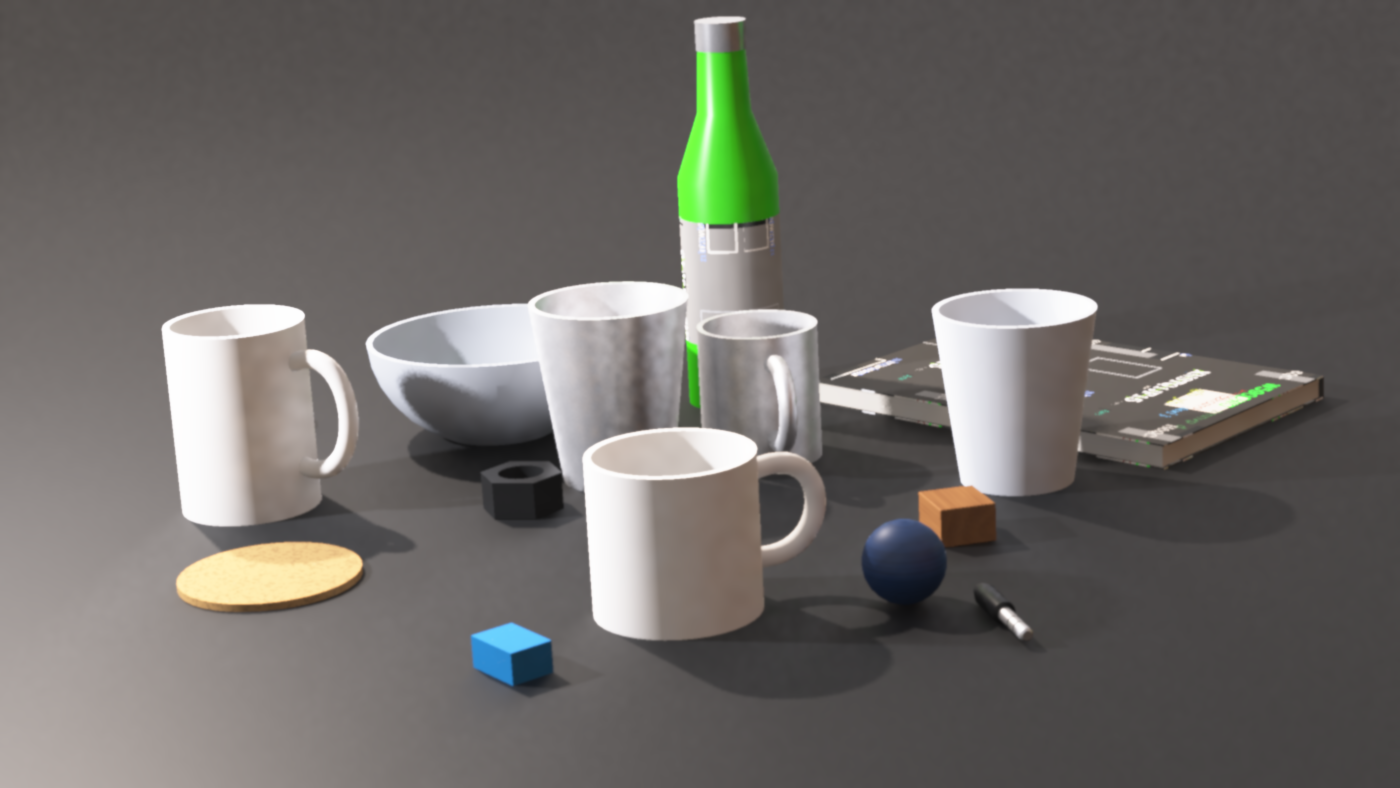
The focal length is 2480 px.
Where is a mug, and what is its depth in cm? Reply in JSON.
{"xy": [250, 414], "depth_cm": 131.2}
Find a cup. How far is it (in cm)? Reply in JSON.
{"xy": [1016, 385], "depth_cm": 128.2}
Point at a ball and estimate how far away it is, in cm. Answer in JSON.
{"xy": [904, 561], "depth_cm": 113.6}
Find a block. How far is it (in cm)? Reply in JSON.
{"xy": [512, 654], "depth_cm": 108.2}
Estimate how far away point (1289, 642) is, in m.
1.087
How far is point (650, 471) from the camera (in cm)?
118.6
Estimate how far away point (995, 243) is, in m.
1.915
